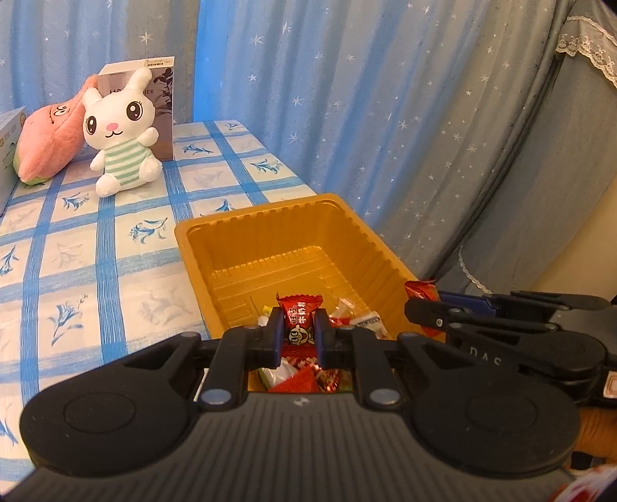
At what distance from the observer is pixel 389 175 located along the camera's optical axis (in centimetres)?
96.4

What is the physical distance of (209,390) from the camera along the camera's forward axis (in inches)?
2.41

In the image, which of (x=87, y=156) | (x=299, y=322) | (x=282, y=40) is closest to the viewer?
(x=299, y=322)

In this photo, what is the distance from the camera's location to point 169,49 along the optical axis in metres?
0.48

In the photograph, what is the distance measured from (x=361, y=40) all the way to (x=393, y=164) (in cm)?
46.2

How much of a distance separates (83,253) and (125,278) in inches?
3.27

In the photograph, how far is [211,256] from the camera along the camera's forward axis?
1.047 ft

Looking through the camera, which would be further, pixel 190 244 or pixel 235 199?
pixel 235 199

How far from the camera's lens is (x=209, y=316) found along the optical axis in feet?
0.72

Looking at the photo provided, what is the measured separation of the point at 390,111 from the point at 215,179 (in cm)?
60.7

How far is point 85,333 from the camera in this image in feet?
0.76

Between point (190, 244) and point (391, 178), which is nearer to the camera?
point (190, 244)

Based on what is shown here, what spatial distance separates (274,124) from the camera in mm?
717

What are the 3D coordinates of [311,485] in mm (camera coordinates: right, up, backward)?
(2, -40, -36)

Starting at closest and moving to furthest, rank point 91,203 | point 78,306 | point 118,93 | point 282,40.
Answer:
point 78,306 < point 118,93 < point 91,203 < point 282,40

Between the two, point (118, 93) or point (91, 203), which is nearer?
point (118, 93)

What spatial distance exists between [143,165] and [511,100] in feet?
3.76

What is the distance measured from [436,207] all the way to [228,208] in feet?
3.17

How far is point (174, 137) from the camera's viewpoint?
56.2cm

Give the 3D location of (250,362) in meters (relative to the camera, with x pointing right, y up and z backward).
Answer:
(-0.017, -0.040, -0.092)

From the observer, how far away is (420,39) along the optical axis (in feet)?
2.05

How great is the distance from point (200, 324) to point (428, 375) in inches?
10.26

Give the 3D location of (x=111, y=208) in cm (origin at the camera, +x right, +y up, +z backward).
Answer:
(-28.7, 5.4, -36.6)
